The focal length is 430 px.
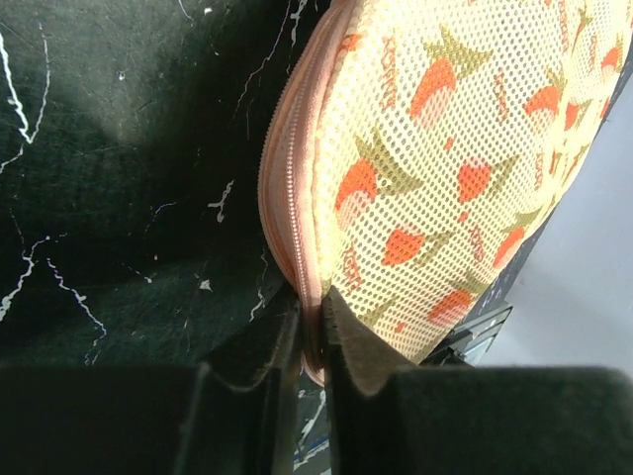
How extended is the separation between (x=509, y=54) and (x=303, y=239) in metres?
0.112

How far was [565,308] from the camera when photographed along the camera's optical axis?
65.4 centimetres

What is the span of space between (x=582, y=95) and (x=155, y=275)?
215 millimetres

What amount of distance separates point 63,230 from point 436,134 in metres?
0.122

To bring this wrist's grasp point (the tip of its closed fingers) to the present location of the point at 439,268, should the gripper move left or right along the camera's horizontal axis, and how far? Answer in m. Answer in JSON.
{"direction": "right", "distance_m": 0.056}

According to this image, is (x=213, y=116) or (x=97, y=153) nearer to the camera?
(x=97, y=153)

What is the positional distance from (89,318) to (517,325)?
71.3cm

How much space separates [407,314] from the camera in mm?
185

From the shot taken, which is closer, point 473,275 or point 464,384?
point 464,384

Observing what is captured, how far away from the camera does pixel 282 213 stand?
11.8cm

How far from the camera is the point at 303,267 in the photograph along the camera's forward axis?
0.392 feet

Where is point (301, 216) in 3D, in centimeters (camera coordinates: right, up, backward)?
(-0.4, 0.6, -11.4)

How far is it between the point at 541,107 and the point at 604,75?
6.9 centimetres

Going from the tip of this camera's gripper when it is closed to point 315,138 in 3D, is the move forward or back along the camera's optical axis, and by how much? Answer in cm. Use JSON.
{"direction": "back", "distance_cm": 3.8}

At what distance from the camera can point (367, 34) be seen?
4.58 inches

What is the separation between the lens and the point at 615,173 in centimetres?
61.3

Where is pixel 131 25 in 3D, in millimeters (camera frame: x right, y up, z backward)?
(-45, 51, -103)

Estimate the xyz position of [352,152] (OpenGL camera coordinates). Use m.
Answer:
(0.011, 0.025, -0.127)

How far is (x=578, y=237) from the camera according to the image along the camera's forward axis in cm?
64.1

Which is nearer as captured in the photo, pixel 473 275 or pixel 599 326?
pixel 473 275

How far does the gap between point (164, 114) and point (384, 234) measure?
0.083 m

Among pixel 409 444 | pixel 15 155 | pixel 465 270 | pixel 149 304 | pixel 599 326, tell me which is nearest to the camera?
pixel 409 444

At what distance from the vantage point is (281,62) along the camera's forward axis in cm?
14.1

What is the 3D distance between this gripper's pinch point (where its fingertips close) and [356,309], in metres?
0.022

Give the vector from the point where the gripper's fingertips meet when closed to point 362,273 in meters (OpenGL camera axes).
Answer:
(0.019, 0.006, -0.007)

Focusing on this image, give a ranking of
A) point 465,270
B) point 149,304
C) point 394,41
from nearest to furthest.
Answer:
1. point 394,41
2. point 149,304
3. point 465,270

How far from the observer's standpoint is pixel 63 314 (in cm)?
12.6
